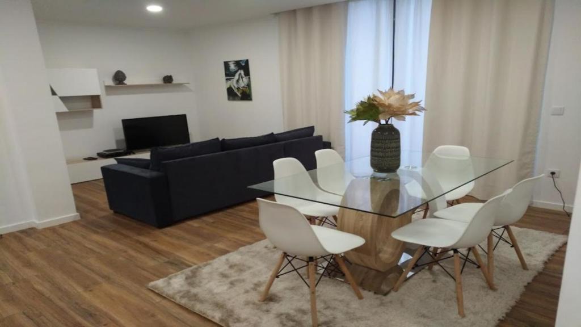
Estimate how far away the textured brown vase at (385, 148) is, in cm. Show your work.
Opposite edges: (385, 123), (385, 173)
True size: about 36.1 cm
Size in pixels = 173 - 123 = 50 px
Focal length: about 370 px
Distance = focal length * true size / size in pixels = 370 * 36.1 / 50 = 267.1 cm
